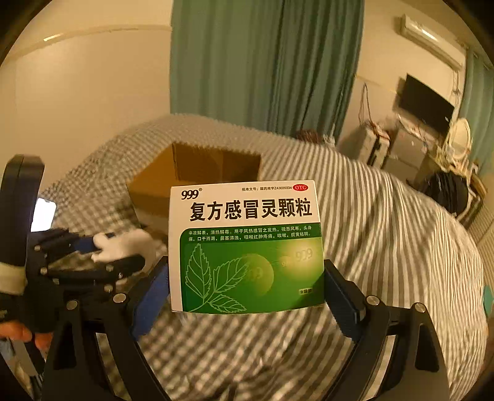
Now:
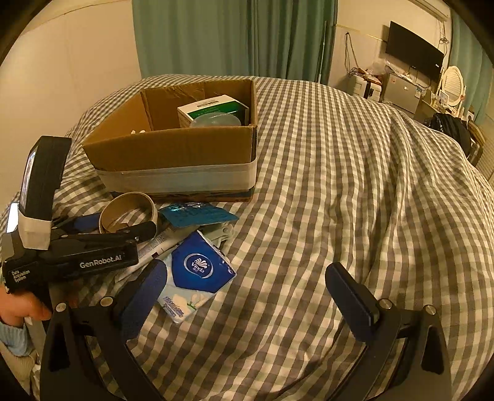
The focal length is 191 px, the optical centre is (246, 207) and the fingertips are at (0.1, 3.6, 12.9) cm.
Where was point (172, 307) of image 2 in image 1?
[181, 313]
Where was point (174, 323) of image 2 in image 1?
[181, 325]
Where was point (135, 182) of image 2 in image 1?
[162, 222]
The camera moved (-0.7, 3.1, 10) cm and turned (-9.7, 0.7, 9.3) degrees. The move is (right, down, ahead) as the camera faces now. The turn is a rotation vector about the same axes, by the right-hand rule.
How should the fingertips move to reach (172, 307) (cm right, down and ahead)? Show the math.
In image 1: (181, 313)
Lens distortion: noticeable, but triangulation still works here
Without the rotation = (181, 313) rotated by (9.7, -0.7, -9.3) degrees = (198, 283)
Parallax in x = 198 − 172 = 26 px
Pixels from centre = 198 − 246 = -48 px
Depth = (focal length × move right − pixels from centre × move ahead) ÷ parallax = (191 × (-0.7) − (-48) × 10) ÷ 26 = (-133.7 − (-480)) ÷ 26 = 346.3 ÷ 26 = 13.3 cm
Right of the camera ≈ -6.2 cm
Down from the camera ≈ 8.3 cm
From the fingertips = (right, down, depth) − fingertips = (-6.2, 8.3, 13.3) − (0.1, 3.6, 12.9) = (-6.3, 4.7, 0.4) cm
Between the fingers? no
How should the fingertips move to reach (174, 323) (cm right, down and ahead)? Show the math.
In image 1: (181, 325)
Lens distortion: too large to triangulate
Estimated depth ≈ 14.2 cm
Right of the camera ≈ -6.6 cm
Down from the camera ≈ 10.7 cm
From the fingertips = (right, down, depth) − fingertips = (-6.6, 10.7, 14.2) − (0.1, 3.6, 12.9) = (-6.7, 7.1, 1.3) cm
Between the fingers? no
